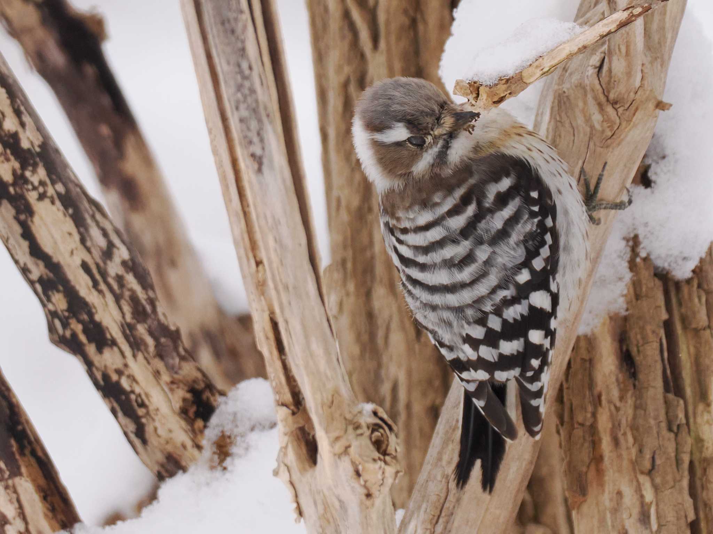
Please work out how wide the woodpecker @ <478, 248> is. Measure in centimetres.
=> 6.5 cm.
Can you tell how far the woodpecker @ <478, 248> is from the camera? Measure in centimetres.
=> 25.3 cm.
